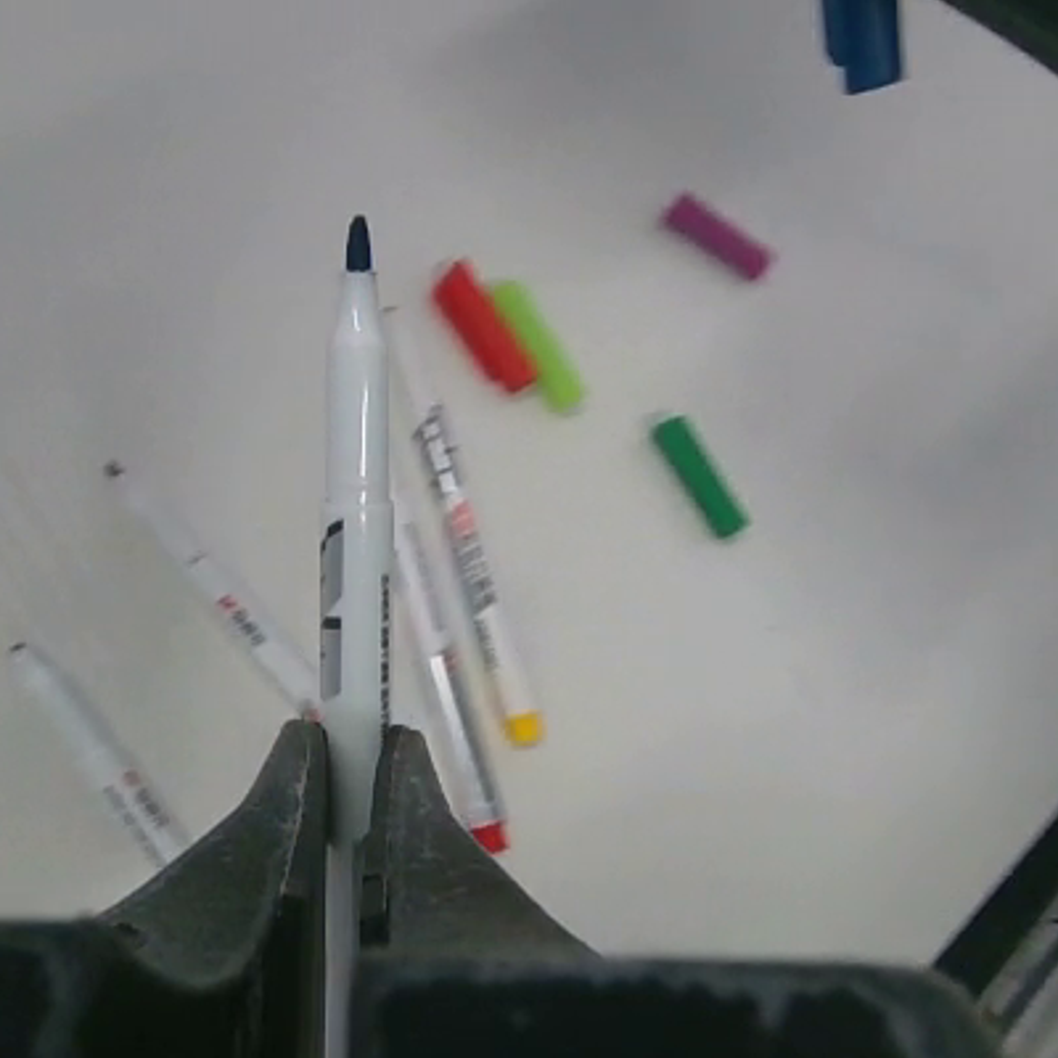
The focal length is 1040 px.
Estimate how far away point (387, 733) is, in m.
0.144
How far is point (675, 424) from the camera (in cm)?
32.4
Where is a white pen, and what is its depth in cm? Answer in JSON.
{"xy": [112, 771], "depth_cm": 24.3}
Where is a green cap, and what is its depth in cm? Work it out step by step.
Location: (559, 379)
Edges: (505, 280), (573, 409)
Size in the image = √((573 - 505)² + (409 - 280)²) = 146 px
Actual size ≈ 4.4 cm
Distance from the camera = focal length · actual size / size in the image = 1040 · 4.4 / 146 = 31.3 cm
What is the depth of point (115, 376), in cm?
26.7
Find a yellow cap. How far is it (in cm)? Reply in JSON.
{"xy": [525, 728], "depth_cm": 28.1}
